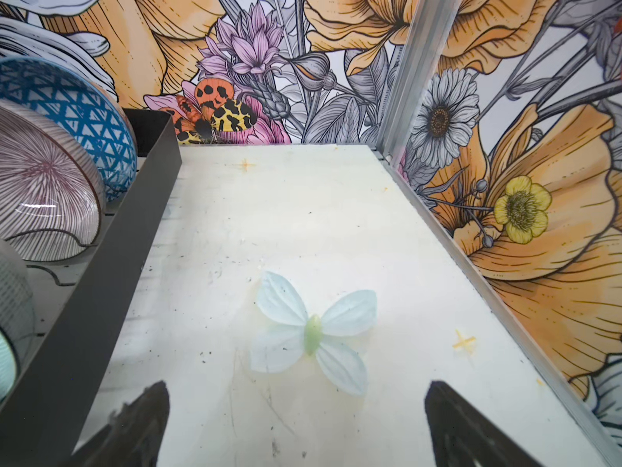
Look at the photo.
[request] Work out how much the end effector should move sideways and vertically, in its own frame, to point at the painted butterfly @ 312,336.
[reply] Move 1.3 centimetres right and 6.1 centimetres down.
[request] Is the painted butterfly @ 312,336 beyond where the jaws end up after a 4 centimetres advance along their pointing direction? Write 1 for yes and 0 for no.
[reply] 1
